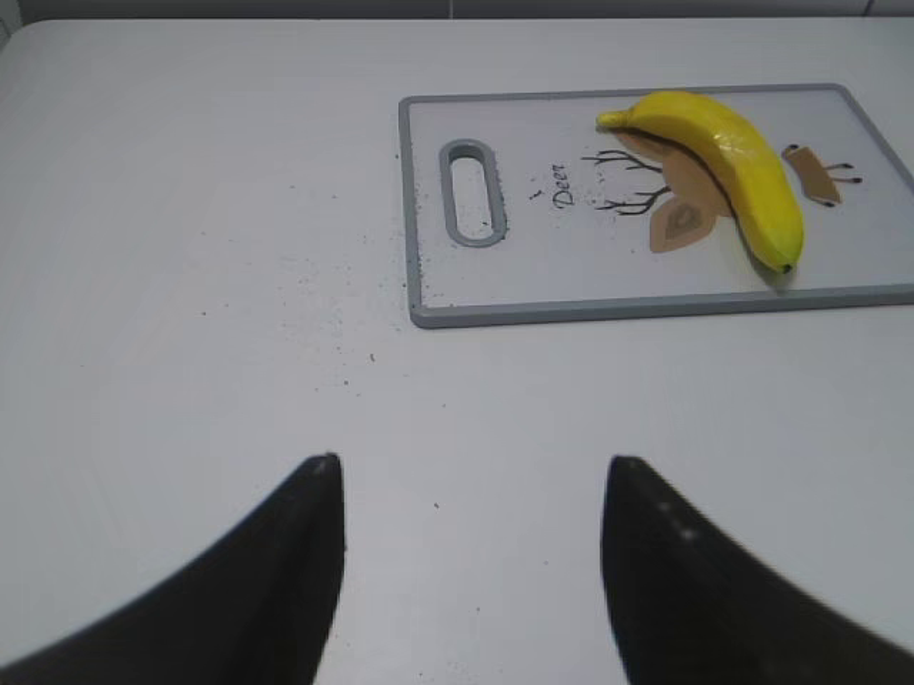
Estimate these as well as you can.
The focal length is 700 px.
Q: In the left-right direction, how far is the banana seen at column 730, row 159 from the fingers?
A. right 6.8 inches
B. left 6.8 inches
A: A
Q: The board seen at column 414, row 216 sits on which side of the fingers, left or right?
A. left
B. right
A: A
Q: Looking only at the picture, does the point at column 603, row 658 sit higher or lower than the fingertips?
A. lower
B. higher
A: A
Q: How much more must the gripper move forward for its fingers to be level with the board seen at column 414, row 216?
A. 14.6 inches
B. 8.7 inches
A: A
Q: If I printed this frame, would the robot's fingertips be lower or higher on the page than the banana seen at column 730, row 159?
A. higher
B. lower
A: B
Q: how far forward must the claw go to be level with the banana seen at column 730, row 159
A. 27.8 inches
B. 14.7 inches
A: B
